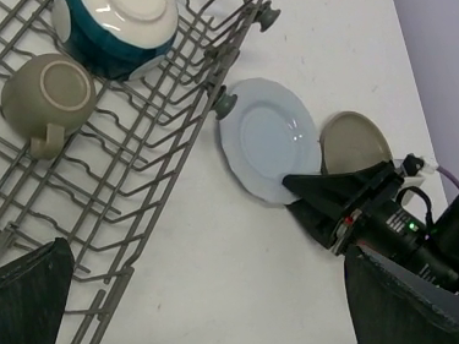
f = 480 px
Find the true width of the mug @ column 49, row 97.
Options: 7cm | 13cm
7cm
Which is farther from the spot the photo was taken from, the mug @ column 49, row 97 or the tan round dish @ column 354, row 143?
Options: the mug | the tan round dish
the tan round dish
